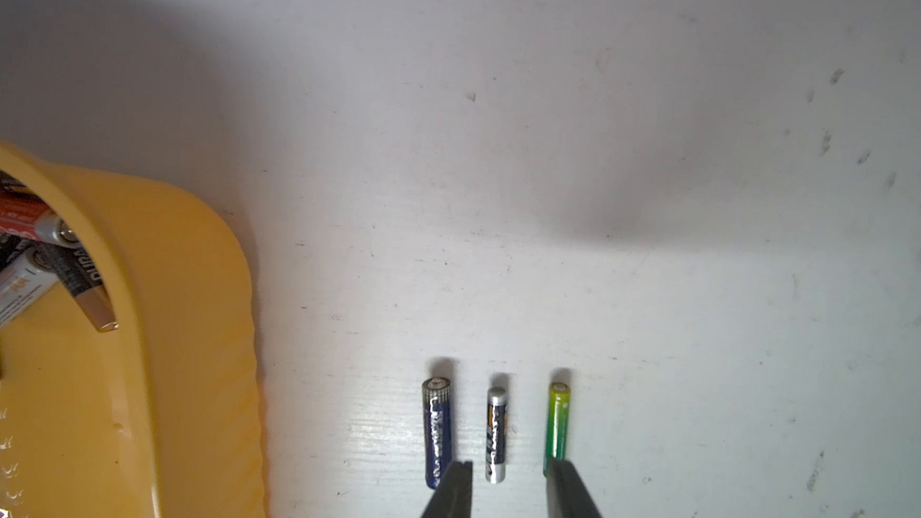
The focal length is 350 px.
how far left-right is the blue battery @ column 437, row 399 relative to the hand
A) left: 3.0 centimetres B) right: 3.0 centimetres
A
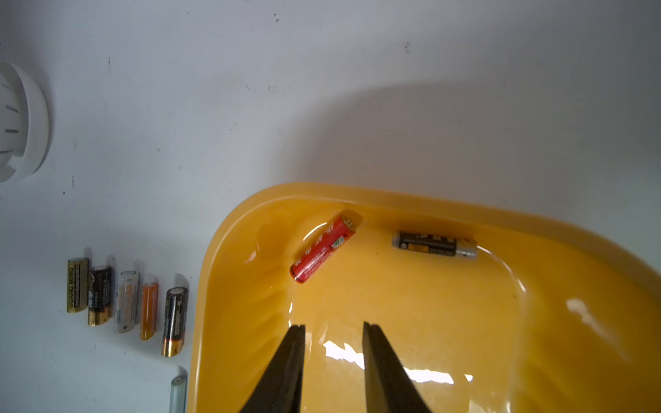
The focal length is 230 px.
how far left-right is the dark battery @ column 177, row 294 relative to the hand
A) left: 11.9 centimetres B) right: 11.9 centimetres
A
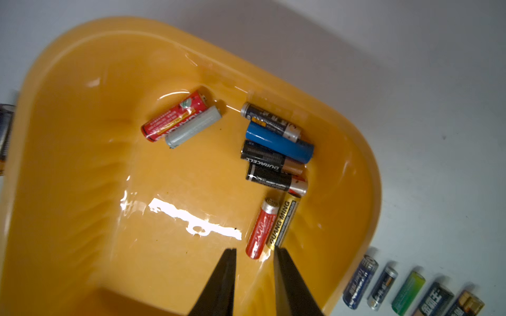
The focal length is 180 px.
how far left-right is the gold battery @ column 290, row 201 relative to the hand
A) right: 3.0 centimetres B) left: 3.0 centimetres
A
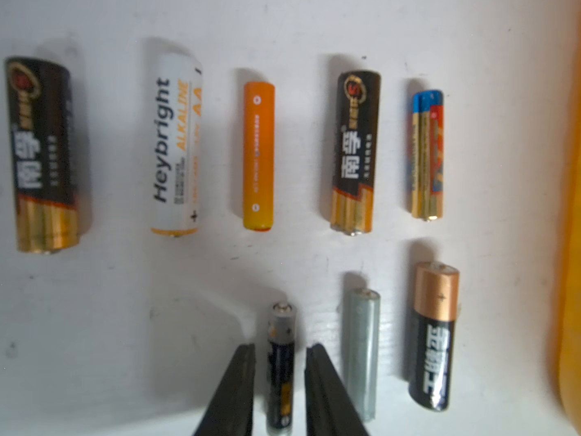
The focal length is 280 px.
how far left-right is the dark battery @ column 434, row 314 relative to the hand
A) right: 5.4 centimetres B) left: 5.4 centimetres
A
